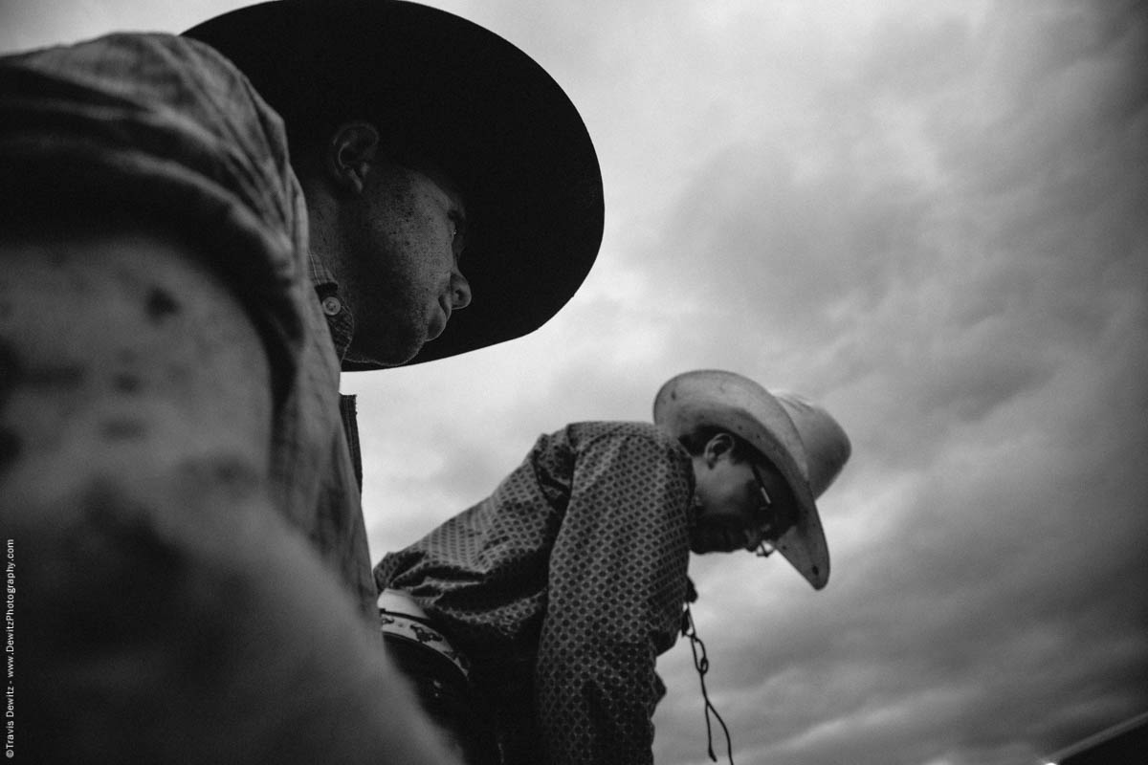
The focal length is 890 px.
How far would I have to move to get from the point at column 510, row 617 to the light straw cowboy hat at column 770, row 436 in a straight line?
516 millimetres

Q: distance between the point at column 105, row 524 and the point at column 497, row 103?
549 millimetres

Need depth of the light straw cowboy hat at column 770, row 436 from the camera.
1112 millimetres

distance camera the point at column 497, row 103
697 millimetres

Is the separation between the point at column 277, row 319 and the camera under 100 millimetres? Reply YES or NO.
NO

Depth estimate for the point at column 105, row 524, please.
211 millimetres

